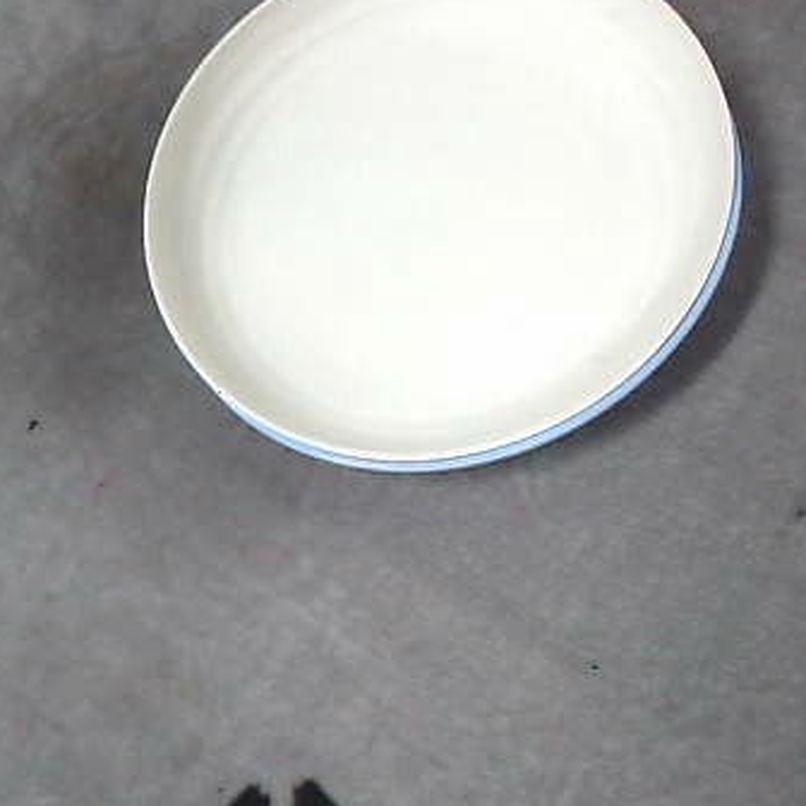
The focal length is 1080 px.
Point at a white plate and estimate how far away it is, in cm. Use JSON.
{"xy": [440, 209], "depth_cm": 40.1}
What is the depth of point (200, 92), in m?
0.416
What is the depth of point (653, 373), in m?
0.363
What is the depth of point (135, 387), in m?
0.422
